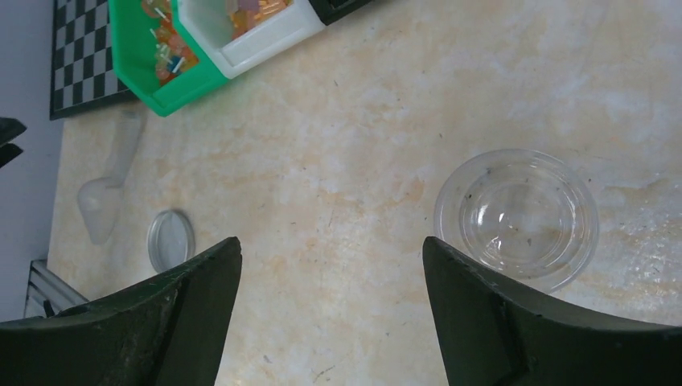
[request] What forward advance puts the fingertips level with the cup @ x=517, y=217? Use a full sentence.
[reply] Ignoring sideways offset, the cup @ x=517, y=217 is ahead of the fingertips along the tool axis by 62mm.
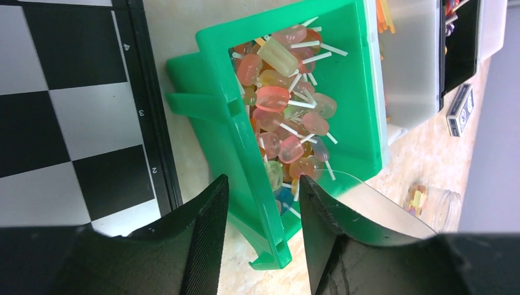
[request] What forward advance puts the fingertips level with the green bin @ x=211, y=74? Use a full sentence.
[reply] Ignoring sideways offset, the green bin @ x=211, y=74 is ahead of the fingertips along the tool axis by 16mm.
